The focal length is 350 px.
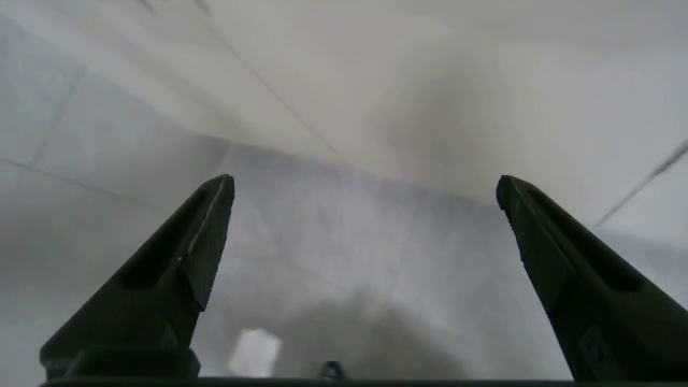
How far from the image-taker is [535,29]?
9.16 inches

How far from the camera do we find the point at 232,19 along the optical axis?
33.4 cm

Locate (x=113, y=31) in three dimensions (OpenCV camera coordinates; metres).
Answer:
(-0.299, -0.210, 0.451)

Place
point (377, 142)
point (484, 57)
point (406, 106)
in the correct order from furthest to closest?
point (377, 142)
point (406, 106)
point (484, 57)

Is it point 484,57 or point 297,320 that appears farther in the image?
point 297,320

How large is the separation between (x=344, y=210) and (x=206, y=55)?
0.45 meters

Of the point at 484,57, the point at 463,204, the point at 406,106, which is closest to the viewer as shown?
the point at 484,57

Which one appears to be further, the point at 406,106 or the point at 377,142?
the point at 377,142

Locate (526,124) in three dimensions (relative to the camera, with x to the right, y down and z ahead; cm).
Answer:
(18.2, -6.8, 34.6)

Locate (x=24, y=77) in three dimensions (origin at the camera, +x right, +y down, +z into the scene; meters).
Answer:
(-0.529, -0.191, 0.575)

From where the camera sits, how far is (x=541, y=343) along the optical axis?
0.57 m

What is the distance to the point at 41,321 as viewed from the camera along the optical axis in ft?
2.28

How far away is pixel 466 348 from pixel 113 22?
0.72 meters

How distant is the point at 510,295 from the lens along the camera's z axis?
0.61 metres

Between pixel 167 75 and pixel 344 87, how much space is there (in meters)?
0.33

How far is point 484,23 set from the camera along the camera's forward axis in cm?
24.2

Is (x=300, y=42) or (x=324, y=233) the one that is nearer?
(x=300, y=42)

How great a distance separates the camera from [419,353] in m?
0.64

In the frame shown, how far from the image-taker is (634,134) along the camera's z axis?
0.30m

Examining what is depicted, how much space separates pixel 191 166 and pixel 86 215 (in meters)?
0.26

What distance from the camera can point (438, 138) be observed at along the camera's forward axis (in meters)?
0.45

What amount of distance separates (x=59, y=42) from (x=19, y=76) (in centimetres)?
8.5

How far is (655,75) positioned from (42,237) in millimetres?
910
